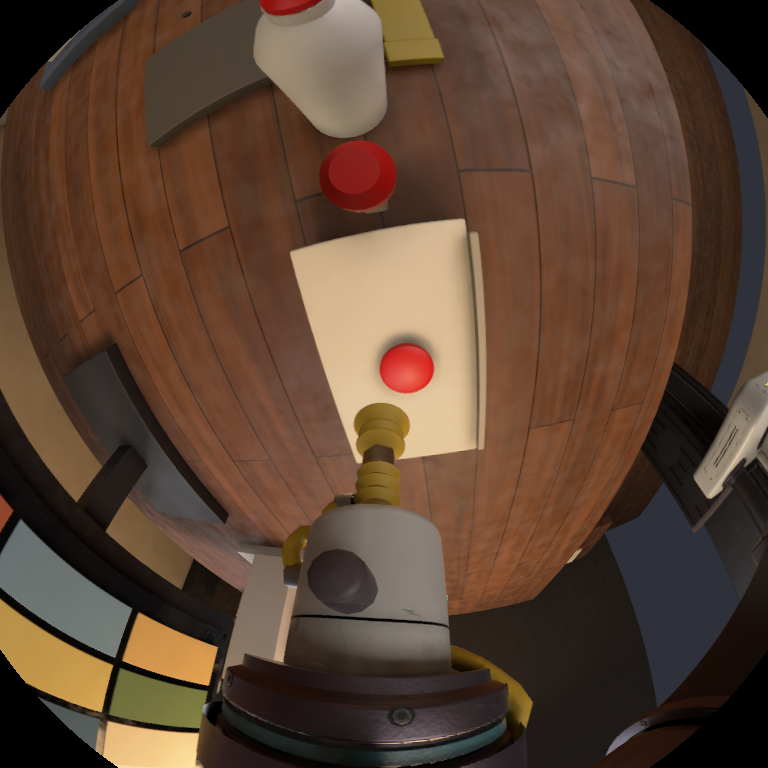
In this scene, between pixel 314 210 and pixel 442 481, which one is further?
pixel 442 481

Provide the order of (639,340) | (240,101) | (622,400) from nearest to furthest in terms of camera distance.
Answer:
1. (240,101)
2. (639,340)
3. (622,400)

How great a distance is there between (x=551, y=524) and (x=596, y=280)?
54.8cm

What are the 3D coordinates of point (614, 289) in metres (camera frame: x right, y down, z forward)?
(0.286, -0.117, 0.253)

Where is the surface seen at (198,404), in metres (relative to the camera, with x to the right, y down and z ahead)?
(-0.284, 0.031, 0.365)

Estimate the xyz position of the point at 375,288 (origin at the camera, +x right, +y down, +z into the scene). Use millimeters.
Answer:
(-6, -70, 199)

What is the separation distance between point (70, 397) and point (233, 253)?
65.9cm

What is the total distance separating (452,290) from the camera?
0.20m

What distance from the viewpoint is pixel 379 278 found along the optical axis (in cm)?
19.5

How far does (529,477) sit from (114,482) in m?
0.76

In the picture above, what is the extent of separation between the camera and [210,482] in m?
0.47

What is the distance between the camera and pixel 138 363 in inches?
12.99

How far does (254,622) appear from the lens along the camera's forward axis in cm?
41.4

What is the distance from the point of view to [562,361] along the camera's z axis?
309mm

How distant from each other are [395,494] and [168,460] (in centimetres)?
52.4

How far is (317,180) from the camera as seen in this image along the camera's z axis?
21.7 cm

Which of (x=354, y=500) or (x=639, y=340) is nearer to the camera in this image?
(x=354, y=500)

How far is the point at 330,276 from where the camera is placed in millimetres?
194

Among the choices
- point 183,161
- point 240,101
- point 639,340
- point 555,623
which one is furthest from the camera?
point 555,623

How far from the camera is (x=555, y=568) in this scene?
71.3cm

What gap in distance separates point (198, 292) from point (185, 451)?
1.045 ft

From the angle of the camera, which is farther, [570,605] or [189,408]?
[570,605]

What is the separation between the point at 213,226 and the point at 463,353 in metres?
0.29
